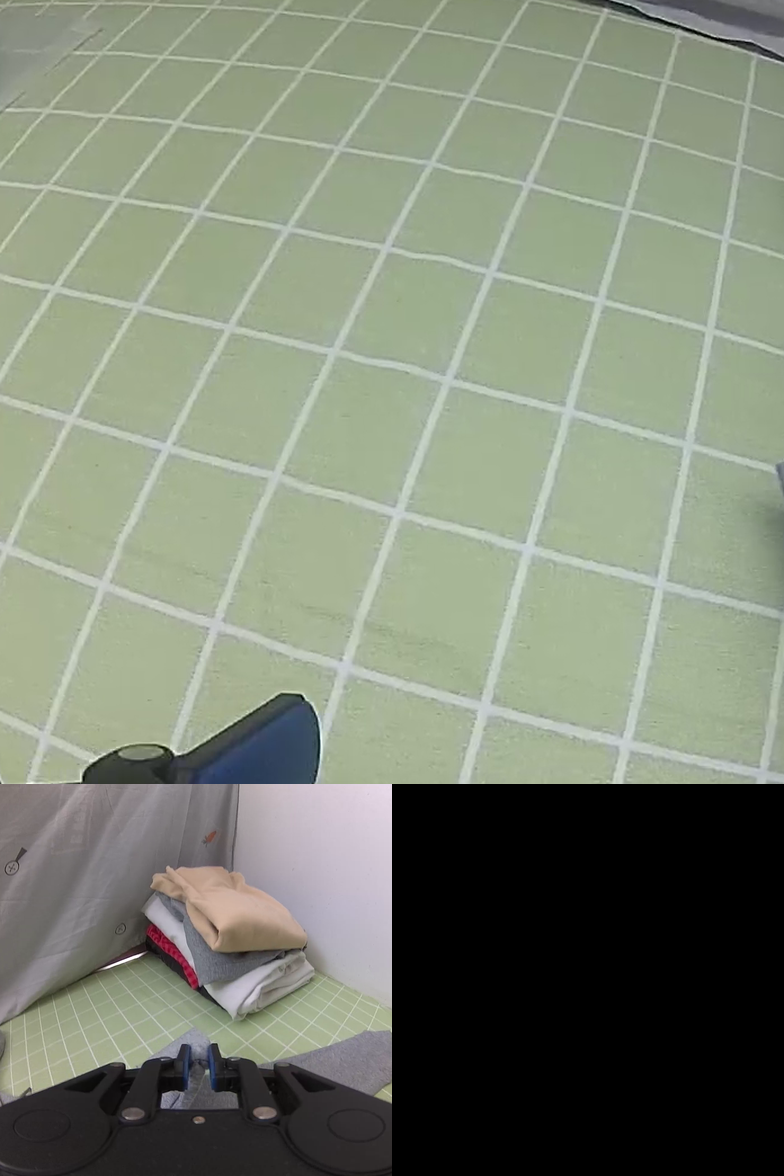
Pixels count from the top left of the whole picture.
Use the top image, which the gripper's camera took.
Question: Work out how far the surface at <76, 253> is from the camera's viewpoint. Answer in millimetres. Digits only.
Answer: 306

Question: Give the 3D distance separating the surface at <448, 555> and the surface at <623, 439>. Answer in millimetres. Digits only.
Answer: 66

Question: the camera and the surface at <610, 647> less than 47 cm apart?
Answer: yes

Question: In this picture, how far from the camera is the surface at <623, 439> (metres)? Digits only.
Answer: 0.248

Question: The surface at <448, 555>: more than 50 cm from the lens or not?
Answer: no

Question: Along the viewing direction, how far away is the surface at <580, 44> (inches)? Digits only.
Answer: 14.4

